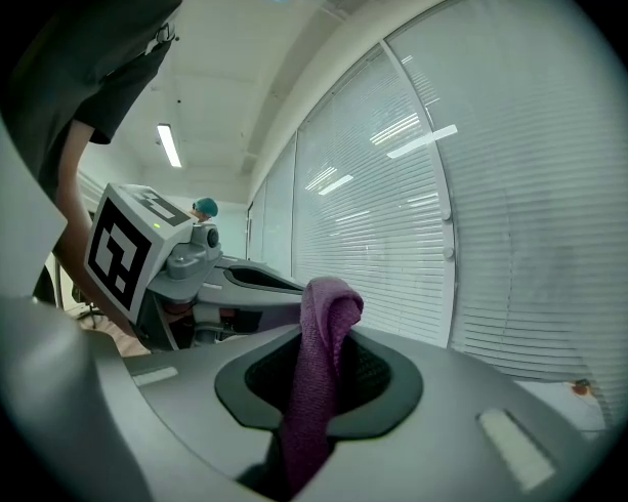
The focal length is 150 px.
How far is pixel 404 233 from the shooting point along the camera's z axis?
1.655 ft

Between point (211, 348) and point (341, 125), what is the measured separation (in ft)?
3.68

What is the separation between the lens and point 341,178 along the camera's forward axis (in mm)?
802

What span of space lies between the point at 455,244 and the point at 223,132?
3630 millimetres

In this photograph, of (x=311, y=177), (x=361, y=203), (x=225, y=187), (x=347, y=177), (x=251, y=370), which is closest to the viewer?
(x=251, y=370)

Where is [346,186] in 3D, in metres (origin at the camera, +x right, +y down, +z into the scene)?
(0.171, -0.337, 0.767)

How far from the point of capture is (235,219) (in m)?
3.93

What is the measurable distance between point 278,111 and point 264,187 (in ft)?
4.24

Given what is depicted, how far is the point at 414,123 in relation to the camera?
1.393 feet

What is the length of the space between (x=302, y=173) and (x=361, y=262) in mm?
934

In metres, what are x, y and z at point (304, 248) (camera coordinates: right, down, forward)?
(-0.069, -0.019, 1.154)

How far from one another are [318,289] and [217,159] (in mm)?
4374

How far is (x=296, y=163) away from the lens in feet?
4.35

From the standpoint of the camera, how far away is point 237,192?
12.683ft

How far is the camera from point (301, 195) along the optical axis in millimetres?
1211

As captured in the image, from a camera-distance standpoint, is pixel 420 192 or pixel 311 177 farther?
pixel 311 177

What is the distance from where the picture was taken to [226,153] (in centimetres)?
291.0

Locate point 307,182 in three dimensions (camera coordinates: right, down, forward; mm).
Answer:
(-50, -524, 1132)

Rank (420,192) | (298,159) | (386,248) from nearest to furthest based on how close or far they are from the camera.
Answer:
(420,192)
(386,248)
(298,159)

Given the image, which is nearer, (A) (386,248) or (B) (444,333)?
(B) (444,333)

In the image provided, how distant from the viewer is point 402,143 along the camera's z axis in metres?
0.48

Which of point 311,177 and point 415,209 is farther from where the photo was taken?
point 311,177

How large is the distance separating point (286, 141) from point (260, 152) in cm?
168.0
